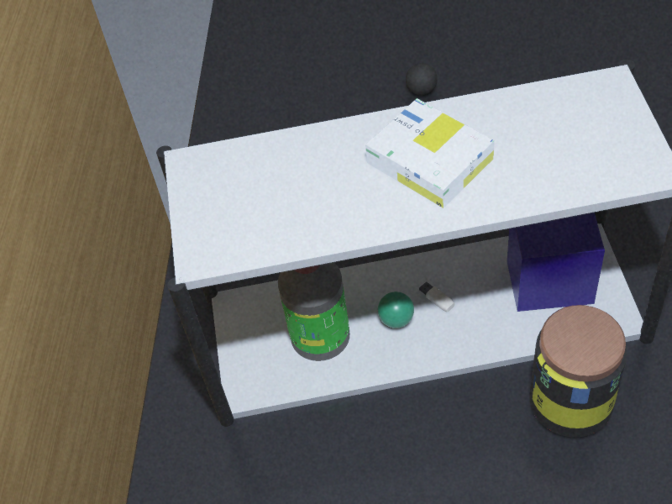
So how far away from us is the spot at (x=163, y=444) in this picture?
107.2 cm
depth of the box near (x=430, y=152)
91.4 cm
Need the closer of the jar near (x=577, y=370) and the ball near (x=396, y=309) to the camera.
The jar
